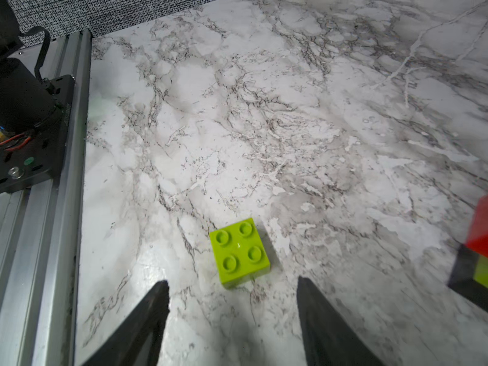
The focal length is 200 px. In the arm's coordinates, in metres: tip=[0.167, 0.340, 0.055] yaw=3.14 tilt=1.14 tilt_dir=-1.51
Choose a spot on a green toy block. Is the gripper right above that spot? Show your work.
Green toy block: pixel (241, 257)
Where the gripper would land: (240, 309)
Offset right in the picture: about 0.002 m
Offset up in the picture: about 0.025 m
Picture right, in the arm's axes = (cos(yaw), sin(yaw)) = (cos(3.14), sin(3.14)) = (-1.000, 0.002)
Picture up, in the arm's axes = (-sin(yaw), cos(yaw)) = (-0.002, -1.000)
Move = offset right * picture right + offset up * picture up = 0.002 * (-1.000, 0.002) + 0.025 * (-0.002, -1.000) = (-0.002, -0.025) m
Target = tip + move = (0.167, 0.340) + (-0.002, -0.025) = (0.165, 0.315) m
Distance to move = sqrt((-0.002)^2 + (-0.025)^2) = 0.025 m
Lined up (within 0.02 m)? 0.025 >= 0.02, so no
